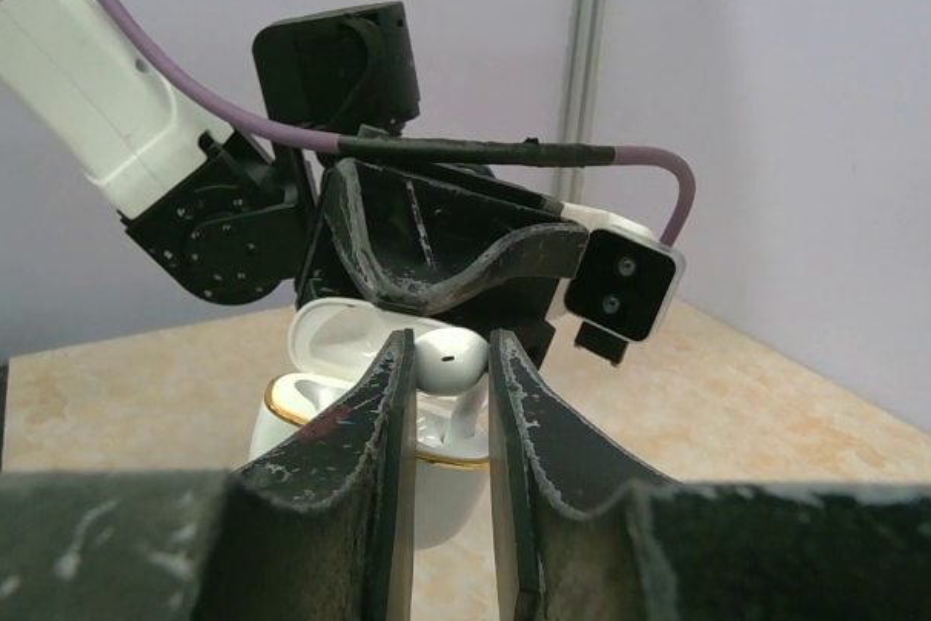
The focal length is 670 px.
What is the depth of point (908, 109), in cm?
58.0
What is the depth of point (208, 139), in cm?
29.7
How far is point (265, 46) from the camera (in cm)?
29.0
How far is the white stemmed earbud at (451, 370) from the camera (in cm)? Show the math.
Real span ≈ 2.6 cm
Opposite edges: (451, 328), (451, 441)
Apparent span = 441 - 328 = 113 px
Distance from the camera = focal length × real span / apparent span = 670 × 2.6 / 113 = 15.4 cm
